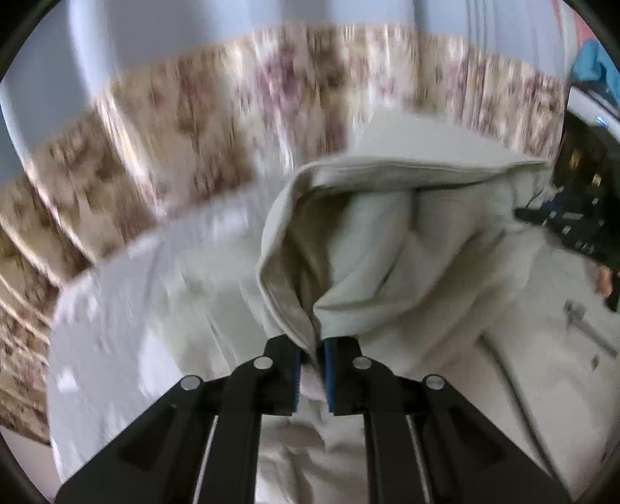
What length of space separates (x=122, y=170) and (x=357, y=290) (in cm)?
47.0

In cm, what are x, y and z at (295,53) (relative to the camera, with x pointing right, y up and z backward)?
(-2.4, 32.4, -28.3)

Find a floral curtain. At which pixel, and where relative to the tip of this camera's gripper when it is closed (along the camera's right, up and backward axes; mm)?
(240, 101), offset (-124, 310, -222)

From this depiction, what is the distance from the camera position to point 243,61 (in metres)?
0.282

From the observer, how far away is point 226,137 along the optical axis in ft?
1.327

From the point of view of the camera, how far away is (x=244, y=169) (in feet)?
1.541

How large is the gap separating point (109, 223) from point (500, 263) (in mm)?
591

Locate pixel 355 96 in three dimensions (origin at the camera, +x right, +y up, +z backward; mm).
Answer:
(97, 339, -425)

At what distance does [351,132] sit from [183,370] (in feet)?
1.794

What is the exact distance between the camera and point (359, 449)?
0.387ft

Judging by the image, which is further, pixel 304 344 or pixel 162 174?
pixel 162 174

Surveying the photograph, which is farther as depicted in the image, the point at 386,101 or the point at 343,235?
the point at 386,101

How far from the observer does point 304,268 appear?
0.127 m

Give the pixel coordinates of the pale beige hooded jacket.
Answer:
(387, 240)

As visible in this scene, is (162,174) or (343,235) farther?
(162,174)

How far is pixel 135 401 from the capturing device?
0.162 m

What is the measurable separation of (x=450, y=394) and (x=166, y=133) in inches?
16.27

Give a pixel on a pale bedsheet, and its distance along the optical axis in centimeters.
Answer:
[128,294], 25.6 centimeters

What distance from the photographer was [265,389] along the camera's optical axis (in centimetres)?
7.1

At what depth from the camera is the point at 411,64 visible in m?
0.335
